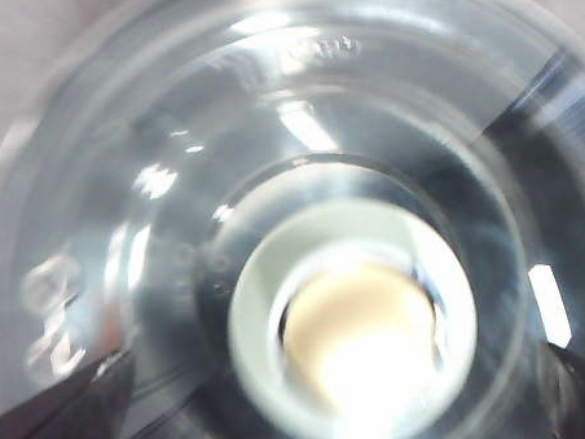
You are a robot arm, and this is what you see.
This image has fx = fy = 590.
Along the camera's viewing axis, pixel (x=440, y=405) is 168 millimetres out.
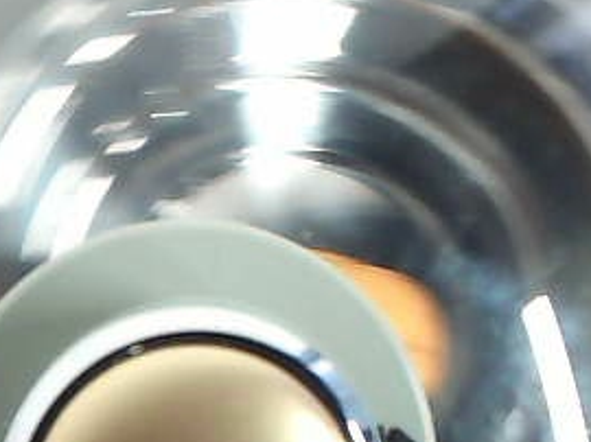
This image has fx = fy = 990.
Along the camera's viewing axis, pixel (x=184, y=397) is 110 millimetres out.
